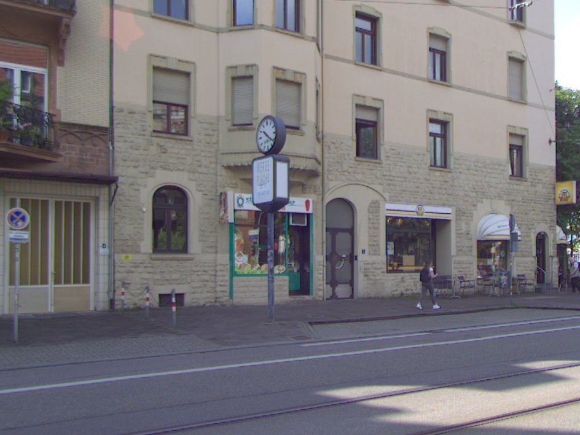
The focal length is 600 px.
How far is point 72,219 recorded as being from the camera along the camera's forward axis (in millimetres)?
17593

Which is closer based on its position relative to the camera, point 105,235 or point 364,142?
point 105,235

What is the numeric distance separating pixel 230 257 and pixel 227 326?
566cm

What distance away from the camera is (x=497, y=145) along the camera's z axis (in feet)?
88.2

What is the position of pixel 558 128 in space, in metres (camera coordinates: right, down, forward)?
(15.83, -5.08, 34.95)

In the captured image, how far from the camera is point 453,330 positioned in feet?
45.2

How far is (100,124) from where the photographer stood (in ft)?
58.7

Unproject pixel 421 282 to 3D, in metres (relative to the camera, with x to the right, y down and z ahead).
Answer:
(4.31, 2.07, 19.52)

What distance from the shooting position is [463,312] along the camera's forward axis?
18.2 meters

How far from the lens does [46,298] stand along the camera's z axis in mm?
17109

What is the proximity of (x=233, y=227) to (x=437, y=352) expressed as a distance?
48.4ft

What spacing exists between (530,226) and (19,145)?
2183 cm

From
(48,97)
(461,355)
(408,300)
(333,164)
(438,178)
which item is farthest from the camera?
(438,178)

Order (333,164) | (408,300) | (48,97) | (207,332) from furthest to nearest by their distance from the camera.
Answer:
(333,164)
(408,300)
(48,97)
(207,332)

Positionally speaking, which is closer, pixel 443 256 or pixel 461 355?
pixel 461 355

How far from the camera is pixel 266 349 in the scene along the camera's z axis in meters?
11.1

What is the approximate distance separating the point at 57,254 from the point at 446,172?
15434 mm

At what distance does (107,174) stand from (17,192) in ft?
7.91

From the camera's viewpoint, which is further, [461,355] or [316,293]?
[316,293]

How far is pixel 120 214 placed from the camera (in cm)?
1804

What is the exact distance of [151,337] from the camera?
12527mm

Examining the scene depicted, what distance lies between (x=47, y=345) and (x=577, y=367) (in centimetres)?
921

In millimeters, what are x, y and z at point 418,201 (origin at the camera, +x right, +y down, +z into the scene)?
(5212, -639, 24170)
